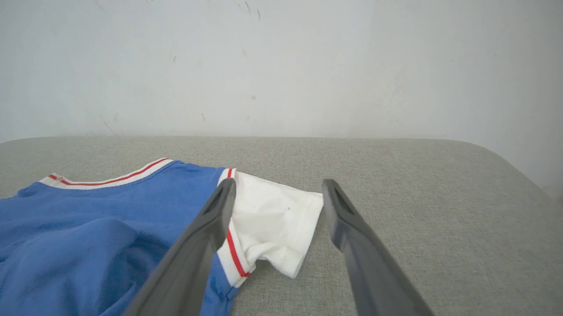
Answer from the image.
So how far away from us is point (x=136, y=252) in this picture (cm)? 18.6 cm.
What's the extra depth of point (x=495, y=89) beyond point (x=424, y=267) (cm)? 23.0 cm.
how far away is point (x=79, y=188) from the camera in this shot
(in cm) 28.2 cm.
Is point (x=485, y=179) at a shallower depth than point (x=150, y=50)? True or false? True.
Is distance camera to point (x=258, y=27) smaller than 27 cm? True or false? False.
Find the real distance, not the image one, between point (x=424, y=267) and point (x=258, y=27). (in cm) 42.6 cm.
